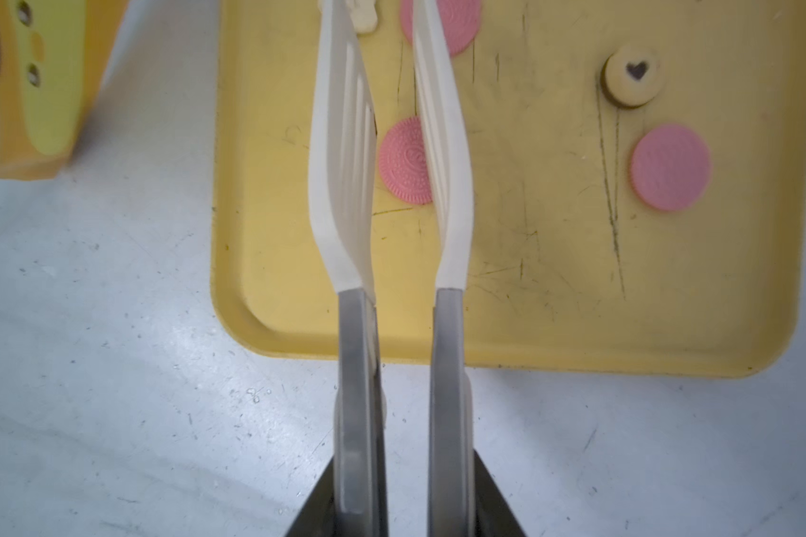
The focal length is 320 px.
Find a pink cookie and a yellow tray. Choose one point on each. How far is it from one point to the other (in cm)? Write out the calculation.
Pink cookie: at (672, 160), depth ≈ 17.2 cm
Yellow tray: at (640, 291), depth ≈ 17.8 cm
Difference in the image plane ≈ 6.7 cm
Depth difference = 17.8 - 17.2 = 0.6 cm
Distance = sqrt(difference in the image plane^2 + depth difference^2) = sqrt(6.7^2 + 0.6^2) = 6.7 cm
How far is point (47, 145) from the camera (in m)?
0.14
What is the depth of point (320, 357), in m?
0.16
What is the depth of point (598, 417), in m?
0.18
